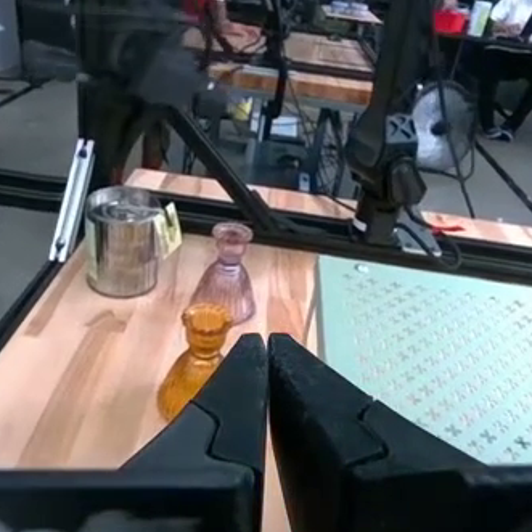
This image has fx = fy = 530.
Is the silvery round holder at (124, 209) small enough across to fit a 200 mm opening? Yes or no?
yes
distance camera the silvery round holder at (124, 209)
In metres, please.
I'd say 0.525 m.
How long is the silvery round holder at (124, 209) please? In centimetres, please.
Estimated 11.4 cm.
